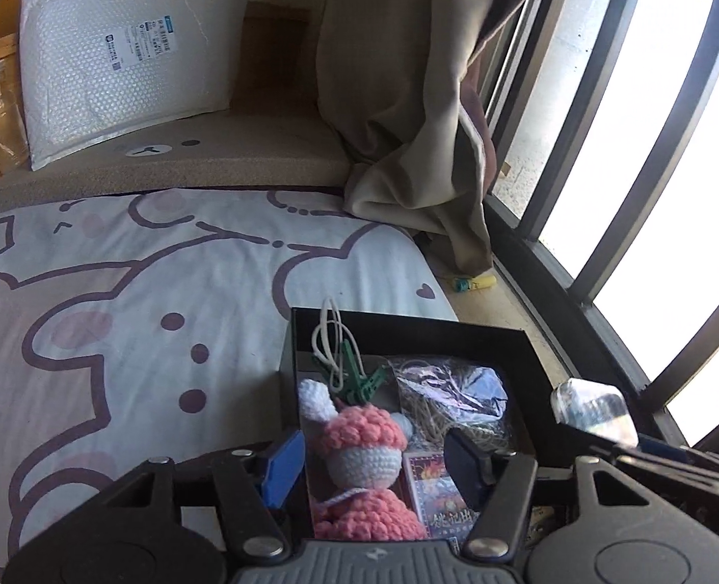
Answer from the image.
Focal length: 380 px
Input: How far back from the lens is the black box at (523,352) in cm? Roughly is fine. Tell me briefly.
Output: Its depth is about 30 cm.
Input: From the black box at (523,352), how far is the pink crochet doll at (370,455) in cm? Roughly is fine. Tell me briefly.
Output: I'd say 17 cm.
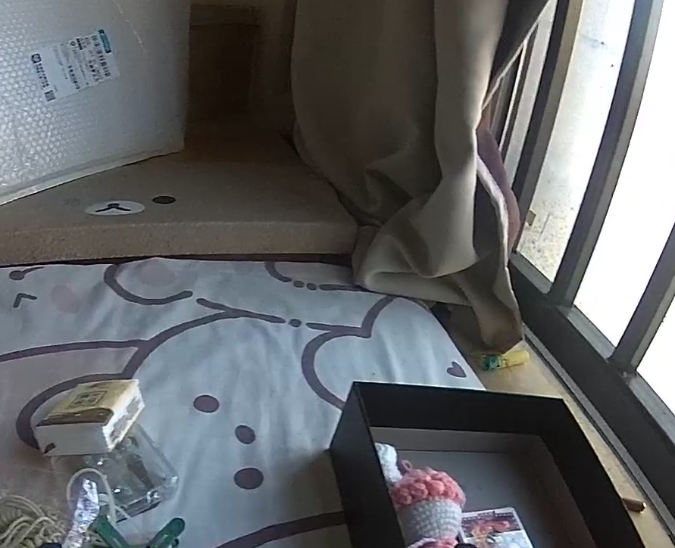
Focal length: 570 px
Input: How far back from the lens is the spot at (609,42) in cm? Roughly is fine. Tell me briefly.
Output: Its depth is about 58 cm.
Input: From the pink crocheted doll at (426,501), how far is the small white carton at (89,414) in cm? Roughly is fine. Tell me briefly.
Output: I'd say 23 cm.
